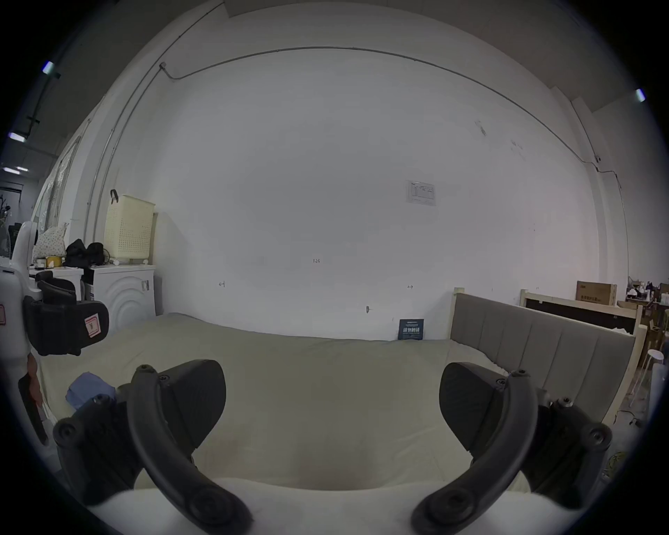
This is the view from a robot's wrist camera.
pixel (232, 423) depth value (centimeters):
38
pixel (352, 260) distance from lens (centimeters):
121
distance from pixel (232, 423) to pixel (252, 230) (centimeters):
108
